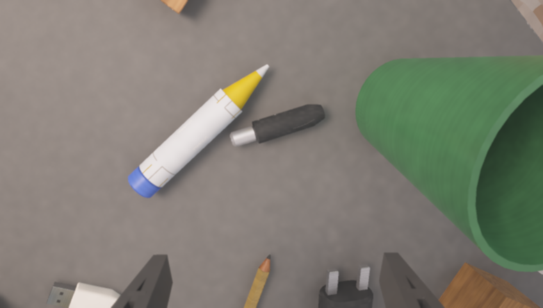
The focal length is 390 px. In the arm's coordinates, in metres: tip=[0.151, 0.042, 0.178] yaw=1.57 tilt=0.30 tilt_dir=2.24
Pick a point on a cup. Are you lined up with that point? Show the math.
Cup: at (454, 138)
Spot straight below the gripper: (228, 154)
Gap right in the image ≈ 0.068 m
Gap up in the image ≈ 0.032 m
Image right, in the arm's axes = (cos(yaw), sin(yaw)) = (cos(1.57), sin(1.57)) = (0.001, 1.000)
Image up, in the arm's axes = (-sin(yaw), cos(yaw)) = (-1.000, 0.001)
Move = gap right × image right + gap up × image up = 0.068 × (0.001, 1.000) + 0.032 × (-1.000, 0.001) = (-0.032, 0.068) m
New position = tip + move = (0.151, 0.042) + (-0.032, 0.068) = (0.119, 0.110) m
Distance to move = √((-0.032)² + 0.068²) = 0.075 m
Lined up (within 0.02 m)? 0.075 ≥ 0.02, so no
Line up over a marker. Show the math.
Marker: at (194, 136)
Spot straight below the gripper: (228, 154)
Gap right in the image ≈ -0.019 m
Gap up in the image ≈ 0.016 m
Image right, in the arm's axes = (cos(yaw), sin(yaw)) = (cos(1.57), sin(1.57)) = (0.001, 1.000)
Image up, in the arm's axes = (-sin(yaw), cos(yaw)) = (-1.000, 0.001)
Move = gap right × image right + gap up × image up = -0.019 × (0.001, 1.000) + 0.016 × (-1.000, 0.001) = (-0.016, -0.019) m
New position = tip + move = (0.151, 0.042) + (-0.016, -0.019) = (0.135, 0.023) m
Distance to move = √((-0.016)² + (-0.019)²) = 0.025 m
Already lined up (within 0.02 m)? 0.025 ≥ 0.02, so no
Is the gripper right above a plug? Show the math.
Plug: at (279, 125)
Spot straight below the gripper: (228, 154)
Gap right in the image ≈ 0.027 m
Gap up in the image ≈ 0.017 m
Image right, in the arm's axes = (cos(yaw), sin(yaw)) = (cos(1.57), sin(1.57)) = (0.001, 1.000)
Image up, in the arm's axes = (-sin(yaw), cos(yaw)) = (-1.000, 0.001)
Move = gap right × image right + gap up × image up = 0.027 × (0.001, 1.000) + 0.017 × (-1.000, 0.001) = (-0.017, 0.027) m
New position = tip + move = (0.151, 0.042) + (-0.017, 0.027) = (0.134, 0.069) m
Distance to move = √((-0.017)² + 0.027²) = 0.032 m
Lined up (within 0.02 m)? 0.032 ≥ 0.02, so no
